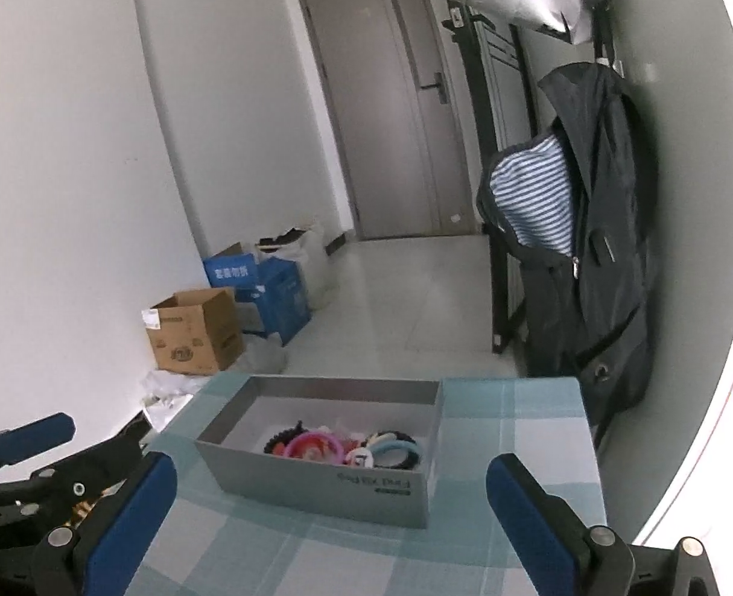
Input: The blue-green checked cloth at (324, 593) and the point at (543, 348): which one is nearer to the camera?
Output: The blue-green checked cloth at (324, 593).
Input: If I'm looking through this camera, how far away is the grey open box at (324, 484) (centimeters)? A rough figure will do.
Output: About 23 cm.
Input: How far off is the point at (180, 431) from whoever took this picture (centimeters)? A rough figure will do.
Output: About 36 cm.
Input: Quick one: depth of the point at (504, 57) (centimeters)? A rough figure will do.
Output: About 98 cm.
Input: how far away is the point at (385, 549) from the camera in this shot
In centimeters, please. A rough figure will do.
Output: About 21 cm.
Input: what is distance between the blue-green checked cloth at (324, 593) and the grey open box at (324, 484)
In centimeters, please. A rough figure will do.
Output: About 8 cm.
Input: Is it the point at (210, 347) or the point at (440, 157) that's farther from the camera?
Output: The point at (440, 157).
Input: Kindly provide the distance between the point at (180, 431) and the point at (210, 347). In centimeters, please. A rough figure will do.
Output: About 68 cm.
